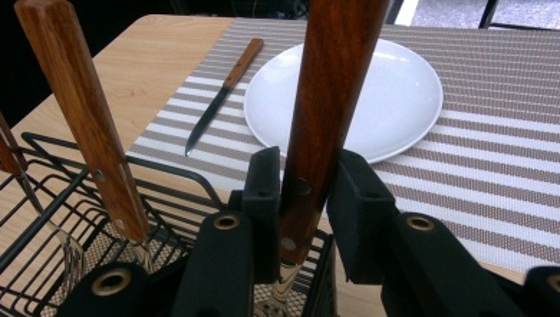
Which is nearer to the camera, would you say: the utensil near (329, 102) or the spot at pixel (259, 27)?
utensil near (329, 102)
What's the depth of the spot at pixel (506, 72) in this frame? Give it in cm. Digits only.
33.3
How far into the scene is the spot at pixel (244, 132), counting from the camera? Give it in cm. Digits only.
33.7
Order the spot at pixel (407, 184) and the spot at pixel (282, 6) by distance to the camera: which is closest?
spot at pixel (407, 184)
Please report the distance between the lens and the spot at pixel (266, 12). Give it in cm. Digits only.
156.6
